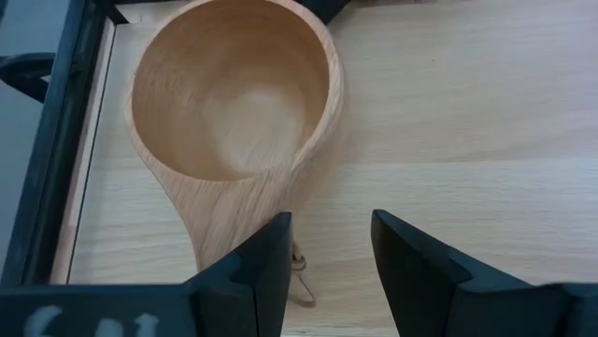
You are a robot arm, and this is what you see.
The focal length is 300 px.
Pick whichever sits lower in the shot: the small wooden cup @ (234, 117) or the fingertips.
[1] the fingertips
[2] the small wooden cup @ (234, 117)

[1] the fingertips

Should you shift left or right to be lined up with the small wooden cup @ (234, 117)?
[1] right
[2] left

[2] left

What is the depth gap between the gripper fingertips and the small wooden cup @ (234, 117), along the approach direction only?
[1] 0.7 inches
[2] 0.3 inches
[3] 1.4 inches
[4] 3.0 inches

[4] 3.0 inches

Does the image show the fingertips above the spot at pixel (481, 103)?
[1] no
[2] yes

[1] no

